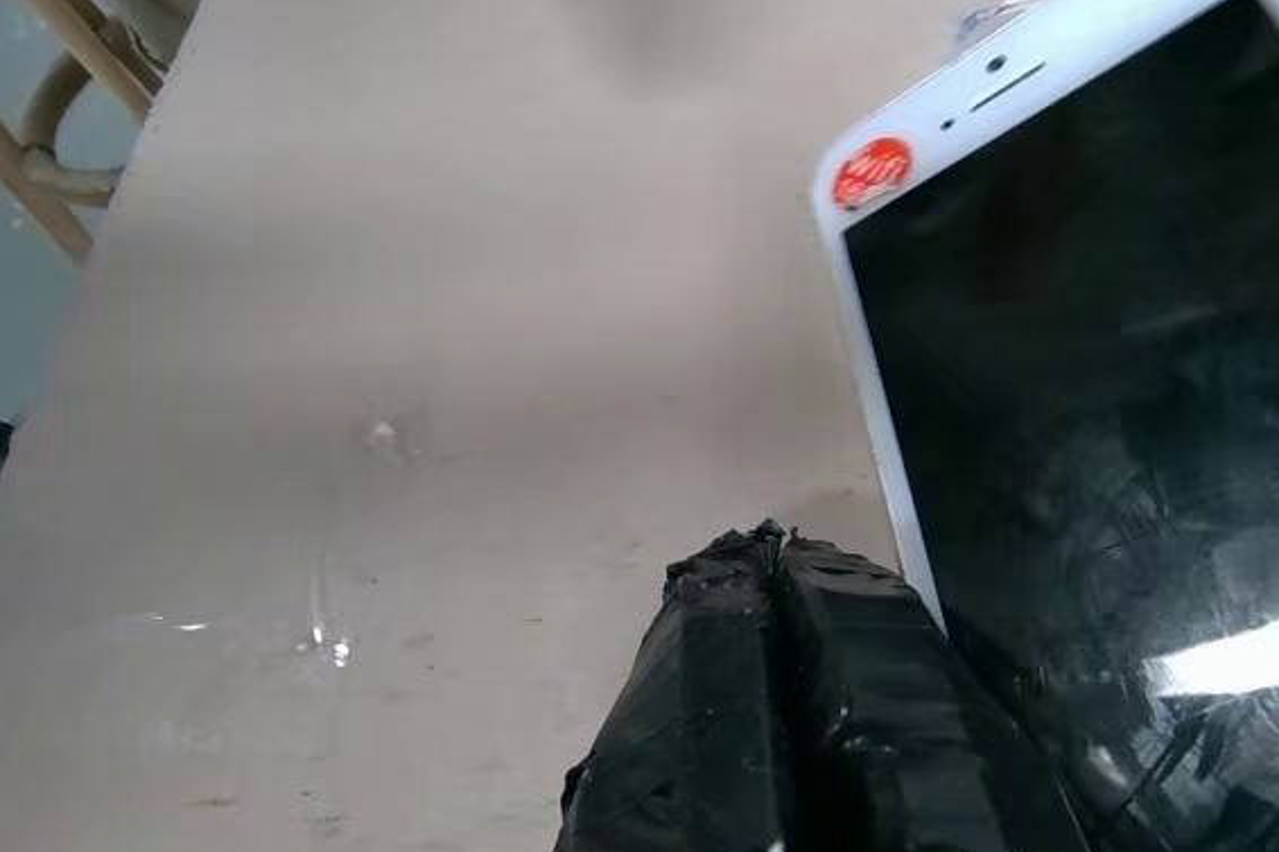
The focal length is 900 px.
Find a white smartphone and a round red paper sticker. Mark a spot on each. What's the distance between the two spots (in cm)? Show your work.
White smartphone: at (1225, 385), depth ≈ 8.1 cm
Round red paper sticker: at (880, 166), depth ≈ 11.6 cm
Gap in the image plane ≈ 4.1 cm
Depth gap = 11.6 - 8.1 = 3.5 cm
Total distance = √(gap in the image plane² + depth gap²) = √(4.1² + 3.5²) = 5.4 cm
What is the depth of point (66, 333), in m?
0.156
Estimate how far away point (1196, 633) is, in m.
0.075
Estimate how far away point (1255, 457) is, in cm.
7.7
